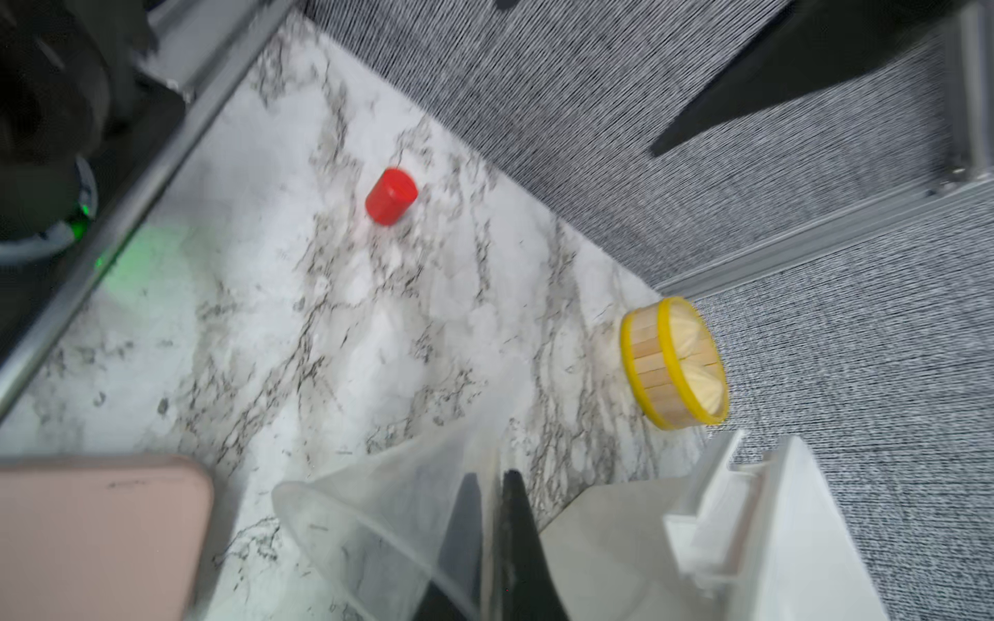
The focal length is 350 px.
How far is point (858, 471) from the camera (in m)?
0.460
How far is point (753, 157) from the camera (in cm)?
48.0
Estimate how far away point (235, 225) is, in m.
0.216
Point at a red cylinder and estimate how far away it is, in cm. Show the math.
Pixel: (391, 197)
Endpoints: (371, 218), (408, 175)
Apparent size = √((408 − 371)² + (218 − 175)²) = 57 px
Actual size ≈ 4.3 cm
Distance = focal length × actual size / apparent size = 350 × 4.3 / 57 = 26.4 cm
